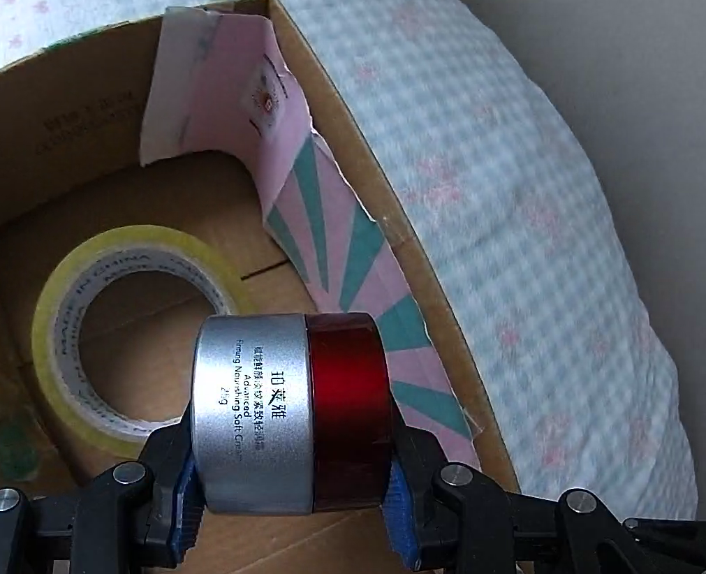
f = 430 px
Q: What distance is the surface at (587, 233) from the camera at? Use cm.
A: 32.9 cm.
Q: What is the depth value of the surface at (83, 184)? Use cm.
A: 18.7 cm.
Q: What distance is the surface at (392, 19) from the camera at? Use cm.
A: 31.2 cm.
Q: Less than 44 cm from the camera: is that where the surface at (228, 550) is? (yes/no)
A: Yes.
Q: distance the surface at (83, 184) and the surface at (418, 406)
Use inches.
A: 7.7 in.
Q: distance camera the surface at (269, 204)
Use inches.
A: 8.3 in.
